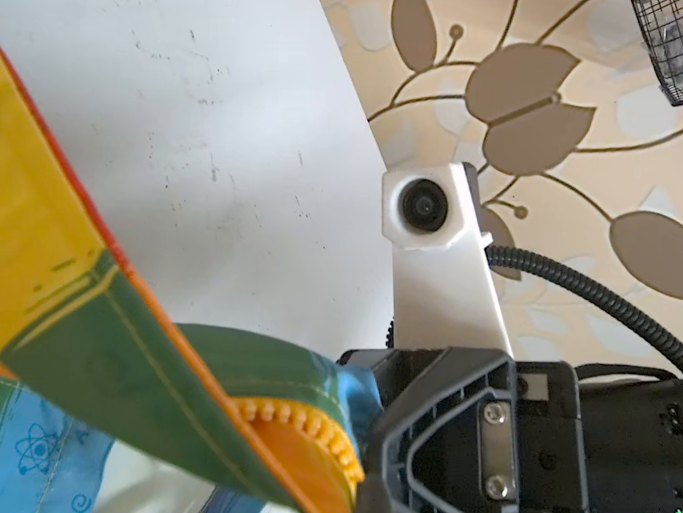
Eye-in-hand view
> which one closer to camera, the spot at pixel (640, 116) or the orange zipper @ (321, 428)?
The orange zipper @ (321, 428).
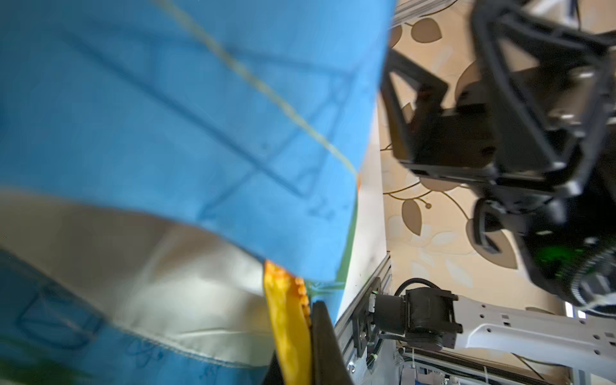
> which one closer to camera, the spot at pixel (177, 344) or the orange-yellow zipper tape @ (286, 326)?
The orange-yellow zipper tape @ (286, 326).
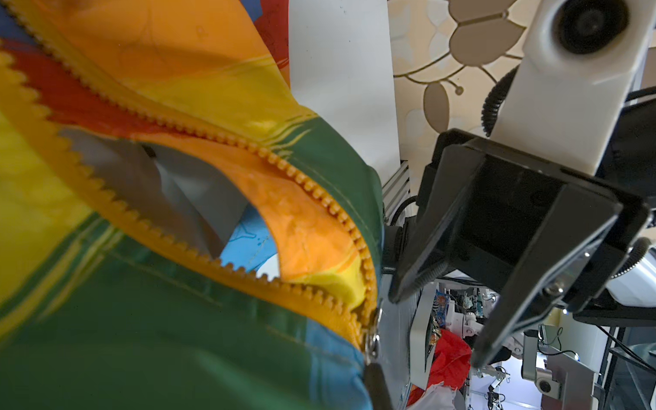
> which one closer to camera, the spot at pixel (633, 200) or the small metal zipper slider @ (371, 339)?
The small metal zipper slider @ (371, 339).
